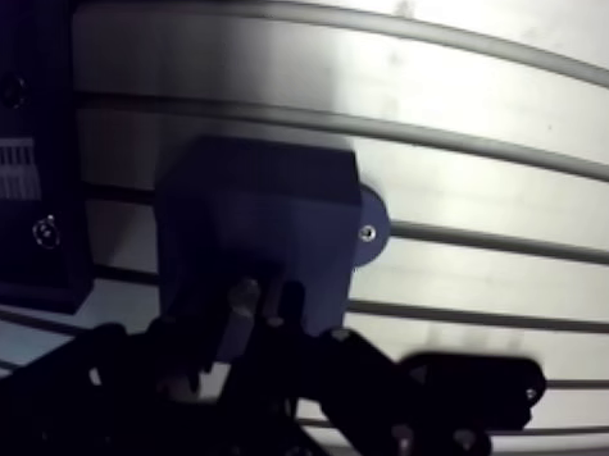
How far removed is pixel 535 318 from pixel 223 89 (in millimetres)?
221

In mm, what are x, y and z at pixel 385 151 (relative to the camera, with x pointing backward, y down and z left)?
(-231, -36, -38)

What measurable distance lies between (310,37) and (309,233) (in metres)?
0.094

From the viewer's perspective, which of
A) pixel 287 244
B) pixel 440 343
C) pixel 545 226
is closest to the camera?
pixel 287 244

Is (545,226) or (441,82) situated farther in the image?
(545,226)

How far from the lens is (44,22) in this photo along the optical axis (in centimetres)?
18.3

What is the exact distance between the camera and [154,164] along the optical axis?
0.786 feet

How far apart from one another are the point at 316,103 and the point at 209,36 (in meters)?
0.059

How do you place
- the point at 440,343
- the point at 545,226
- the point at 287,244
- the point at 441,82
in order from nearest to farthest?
the point at 287,244
the point at 441,82
the point at 545,226
the point at 440,343

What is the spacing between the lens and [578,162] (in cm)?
23.0

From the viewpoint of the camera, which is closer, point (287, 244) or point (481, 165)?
point (287, 244)

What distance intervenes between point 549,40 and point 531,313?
0.514ft

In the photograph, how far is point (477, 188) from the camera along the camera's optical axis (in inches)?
9.27

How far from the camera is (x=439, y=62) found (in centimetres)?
21.0

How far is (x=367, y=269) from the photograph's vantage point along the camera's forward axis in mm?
259

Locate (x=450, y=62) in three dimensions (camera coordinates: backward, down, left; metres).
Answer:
(-0.210, -0.077, -0.066)

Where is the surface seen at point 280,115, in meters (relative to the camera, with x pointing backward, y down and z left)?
(-0.230, -0.053, 0.012)

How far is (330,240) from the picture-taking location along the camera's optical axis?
6.94 inches

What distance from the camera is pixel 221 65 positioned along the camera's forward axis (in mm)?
217

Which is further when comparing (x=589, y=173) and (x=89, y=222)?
(x=89, y=222)

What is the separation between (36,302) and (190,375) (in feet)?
0.544

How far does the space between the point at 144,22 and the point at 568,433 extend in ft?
1.293

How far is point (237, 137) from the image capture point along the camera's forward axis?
9.10 inches
